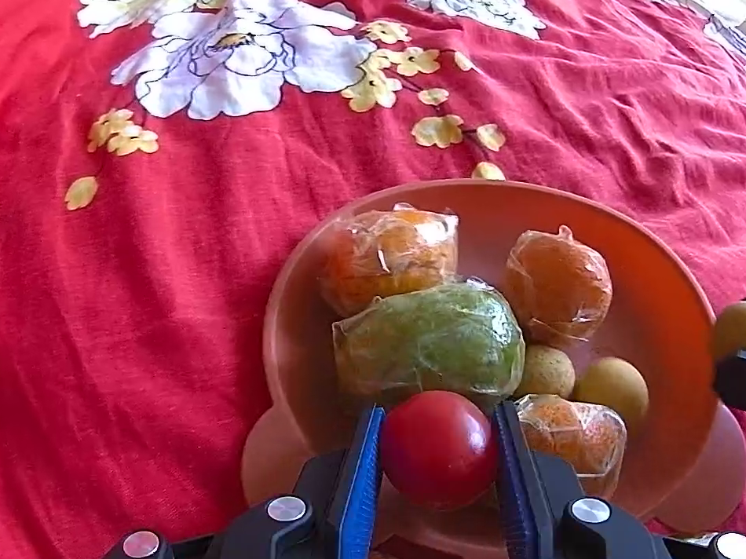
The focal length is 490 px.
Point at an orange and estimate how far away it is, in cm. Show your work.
Location: (555, 286)
Opposite edges: (530, 230), (587, 338)
Size in pixels = √((587 − 530)² + (338 − 230)²) = 122 px
Actual size ≈ 4.0 cm
Depth = focal length × actual size ÷ size in pixels = 490 × 4.0 ÷ 122 = 16.1 cm
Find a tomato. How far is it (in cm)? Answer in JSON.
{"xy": [437, 445], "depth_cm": 10.5}
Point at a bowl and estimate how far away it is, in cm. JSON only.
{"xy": [656, 324], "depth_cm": 17.1}
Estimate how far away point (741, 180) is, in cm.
24.9
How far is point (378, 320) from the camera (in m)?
0.128
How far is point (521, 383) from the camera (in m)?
0.147
